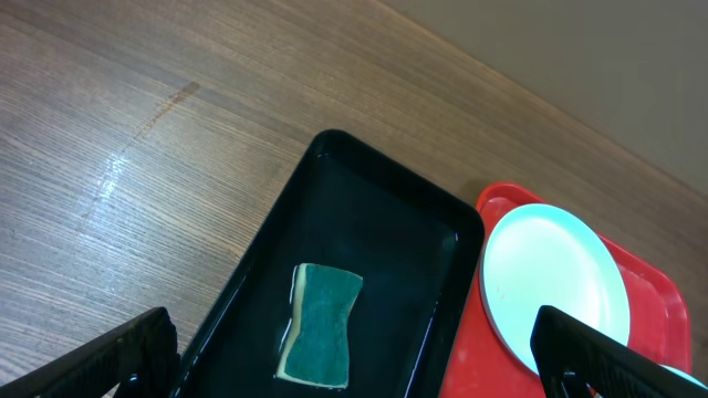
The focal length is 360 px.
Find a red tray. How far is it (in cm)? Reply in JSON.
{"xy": [485, 374], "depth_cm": 33.7}
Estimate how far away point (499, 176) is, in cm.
42.9
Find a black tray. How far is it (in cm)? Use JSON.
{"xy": [362, 219], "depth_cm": 35.1}
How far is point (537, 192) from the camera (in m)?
0.438
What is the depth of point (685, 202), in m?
0.520
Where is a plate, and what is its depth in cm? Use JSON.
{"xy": [549, 266], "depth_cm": 39.8}
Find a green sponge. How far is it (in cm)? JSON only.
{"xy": [313, 365], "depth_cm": 26.9}
